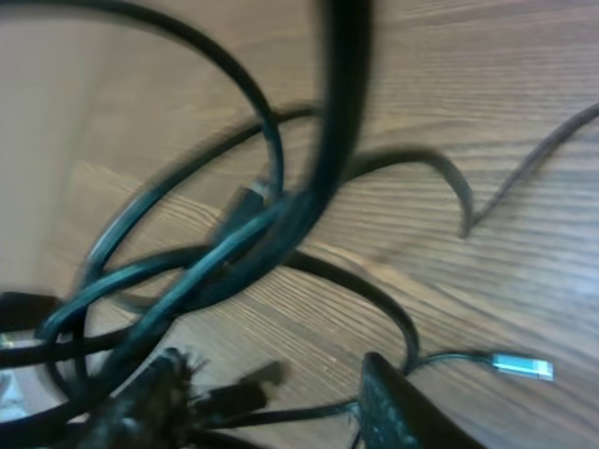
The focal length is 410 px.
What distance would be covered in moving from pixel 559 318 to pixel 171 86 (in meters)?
0.570

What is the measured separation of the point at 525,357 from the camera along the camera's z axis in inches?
9.66

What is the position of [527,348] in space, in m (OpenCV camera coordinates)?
(0.135, 0.074, 0.246)

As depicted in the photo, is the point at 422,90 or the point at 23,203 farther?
the point at 23,203

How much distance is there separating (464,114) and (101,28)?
0.781 metres

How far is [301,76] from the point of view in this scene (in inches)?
16.89

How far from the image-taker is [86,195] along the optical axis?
0.712 meters

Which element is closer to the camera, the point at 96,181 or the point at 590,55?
the point at 590,55

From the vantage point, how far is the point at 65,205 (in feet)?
2.513

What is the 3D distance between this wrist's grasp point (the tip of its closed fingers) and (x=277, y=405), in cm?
27.9

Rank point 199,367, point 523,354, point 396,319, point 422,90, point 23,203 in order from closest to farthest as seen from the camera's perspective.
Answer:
point 523,354 < point 396,319 < point 422,90 < point 199,367 < point 23,203

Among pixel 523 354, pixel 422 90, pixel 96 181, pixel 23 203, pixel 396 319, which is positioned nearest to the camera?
pixel 523 354

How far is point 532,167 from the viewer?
269 mm

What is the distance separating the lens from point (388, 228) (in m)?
0.321

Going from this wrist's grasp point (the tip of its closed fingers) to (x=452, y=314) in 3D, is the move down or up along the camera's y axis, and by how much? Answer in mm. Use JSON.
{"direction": "down", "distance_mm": 26}

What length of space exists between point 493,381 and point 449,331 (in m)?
0.038

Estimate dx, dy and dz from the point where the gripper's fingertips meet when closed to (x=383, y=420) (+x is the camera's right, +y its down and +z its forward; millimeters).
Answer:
(21, 2, -18)

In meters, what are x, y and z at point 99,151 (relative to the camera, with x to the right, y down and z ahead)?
(-0.370, -0.135, 0.727)

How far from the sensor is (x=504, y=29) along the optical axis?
0.993ft

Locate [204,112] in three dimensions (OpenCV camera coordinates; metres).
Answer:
(-0.127, -0.149, 0.531)

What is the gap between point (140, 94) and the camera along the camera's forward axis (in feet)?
2.209

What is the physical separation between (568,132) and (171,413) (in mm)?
283

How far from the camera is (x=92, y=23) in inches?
30.63

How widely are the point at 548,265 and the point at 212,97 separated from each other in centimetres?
42.9

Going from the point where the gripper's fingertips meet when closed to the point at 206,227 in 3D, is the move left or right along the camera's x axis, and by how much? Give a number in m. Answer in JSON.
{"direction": "left", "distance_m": 0.104}

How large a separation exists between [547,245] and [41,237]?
86.1 cm

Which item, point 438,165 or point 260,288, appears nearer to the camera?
point 438,165
